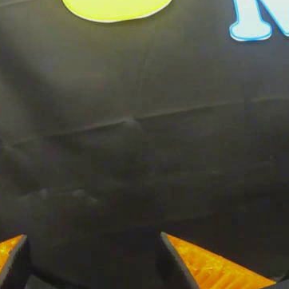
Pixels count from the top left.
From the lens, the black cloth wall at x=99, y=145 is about 621 mm away.
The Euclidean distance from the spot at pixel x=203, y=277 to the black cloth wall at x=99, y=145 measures 542 mm.
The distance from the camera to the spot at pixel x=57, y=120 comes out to 584 mm.
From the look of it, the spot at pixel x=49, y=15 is 500 mm from the camera.
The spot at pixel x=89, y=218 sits 662 mm from the camera.
